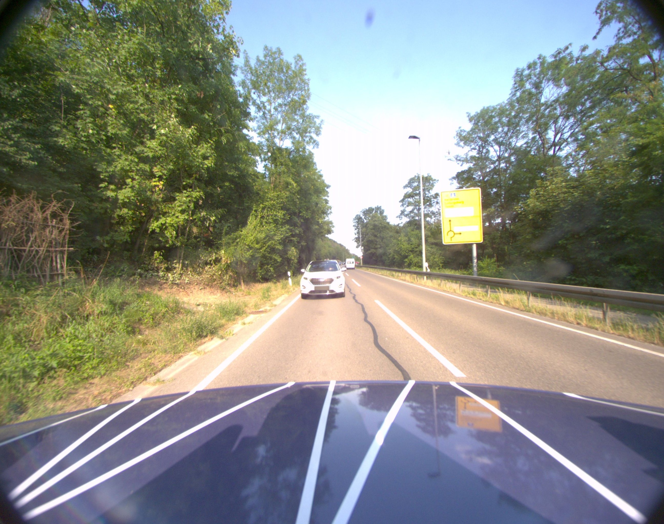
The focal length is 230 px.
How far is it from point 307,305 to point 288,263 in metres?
10.7

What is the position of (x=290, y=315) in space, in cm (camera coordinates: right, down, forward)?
(-140, 165, 763)

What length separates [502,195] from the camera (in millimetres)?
22125

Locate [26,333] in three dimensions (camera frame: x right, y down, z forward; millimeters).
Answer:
(-4813, 1073, 3655)

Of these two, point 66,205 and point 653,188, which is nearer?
point 66,205

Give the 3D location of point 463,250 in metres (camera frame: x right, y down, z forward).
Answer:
(22.51, -2.41, 40.34)

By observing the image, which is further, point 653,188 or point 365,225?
point 365,225

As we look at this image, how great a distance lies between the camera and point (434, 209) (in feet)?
128

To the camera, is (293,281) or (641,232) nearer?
(641,232)

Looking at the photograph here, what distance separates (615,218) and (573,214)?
1.24 m

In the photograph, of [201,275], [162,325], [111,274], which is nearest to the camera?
[162,325]

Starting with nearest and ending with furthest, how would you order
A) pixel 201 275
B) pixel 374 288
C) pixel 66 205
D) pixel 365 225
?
pixel 66 205 < pixel 201 275 < pixel 374 288 < pixel 365 225

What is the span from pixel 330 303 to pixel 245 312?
10.6 ft

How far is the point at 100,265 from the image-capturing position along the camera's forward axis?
7489 millimetres

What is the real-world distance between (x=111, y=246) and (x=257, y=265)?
230 inches

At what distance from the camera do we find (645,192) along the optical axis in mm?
7324

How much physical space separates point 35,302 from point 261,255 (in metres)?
9.31

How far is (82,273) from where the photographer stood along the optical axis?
7.19m

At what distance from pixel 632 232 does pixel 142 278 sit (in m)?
16.0

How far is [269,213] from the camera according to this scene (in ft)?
46.8

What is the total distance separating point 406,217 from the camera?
40.7 meters

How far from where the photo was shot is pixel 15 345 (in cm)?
347

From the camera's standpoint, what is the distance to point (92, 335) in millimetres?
4259
